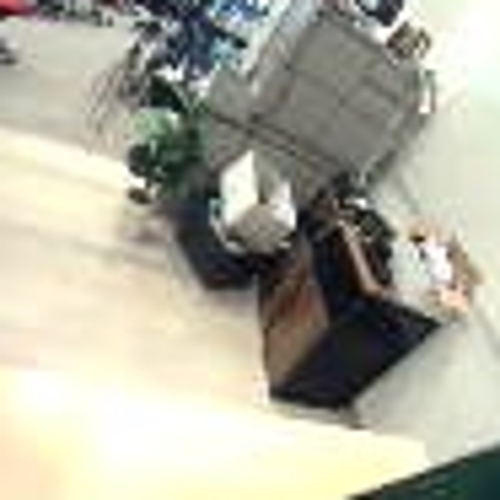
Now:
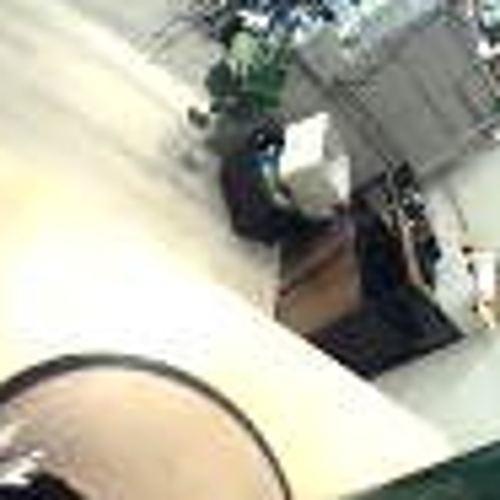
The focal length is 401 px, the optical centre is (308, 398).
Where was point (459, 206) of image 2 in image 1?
[407, 191]
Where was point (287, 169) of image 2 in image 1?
[231, 218]
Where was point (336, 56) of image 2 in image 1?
[241, 94]
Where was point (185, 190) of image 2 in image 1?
[149, 265]
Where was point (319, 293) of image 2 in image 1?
[295, 322]
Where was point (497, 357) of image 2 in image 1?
[476, 339]
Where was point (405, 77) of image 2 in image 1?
[315, 89]
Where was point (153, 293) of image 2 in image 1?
[71, 420]
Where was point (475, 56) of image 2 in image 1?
[373, 43]
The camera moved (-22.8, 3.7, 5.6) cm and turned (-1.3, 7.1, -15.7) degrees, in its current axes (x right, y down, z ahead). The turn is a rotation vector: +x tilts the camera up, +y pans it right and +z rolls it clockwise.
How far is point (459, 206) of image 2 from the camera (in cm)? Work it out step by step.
In image 1: (407, 191)
Lens distortion: too large to triangulate
Estimated depth ≈ 187.1 cm
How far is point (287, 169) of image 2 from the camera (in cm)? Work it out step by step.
In image 1: (231, 218)
Lens distortion: too large to triangulate
Estimated depth ≈ 161.8 cm
